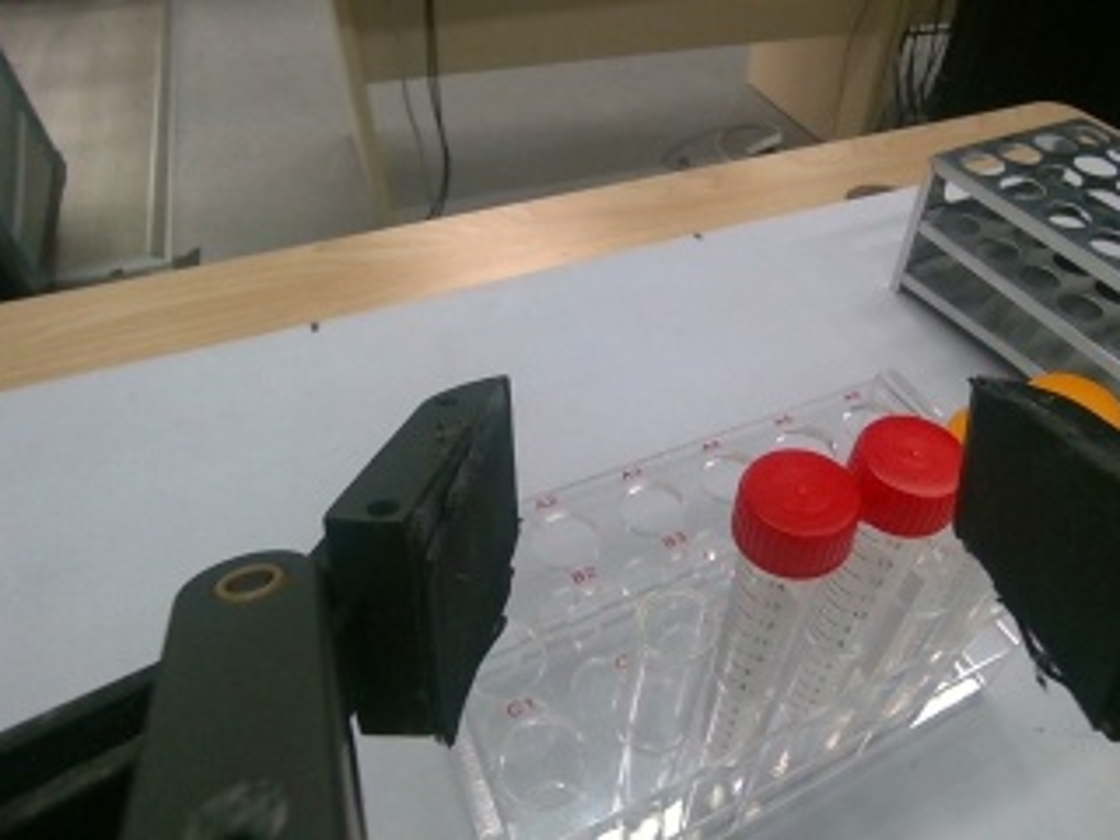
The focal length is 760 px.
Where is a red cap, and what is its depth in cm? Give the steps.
Position in the image: (799, 505)
Edges: (779, 576), (810, 454)
Size in pixels = √((810 − 779)² + (576 − 454)²) = 126 px
True size ≈ 2.2 cm
Distance from the camera = focal length × true size / size in pixels = 760 × 2.2 / 126 = 13.3 cm
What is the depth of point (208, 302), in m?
0.386
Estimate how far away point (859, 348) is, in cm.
35.5
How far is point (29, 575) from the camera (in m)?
0.250
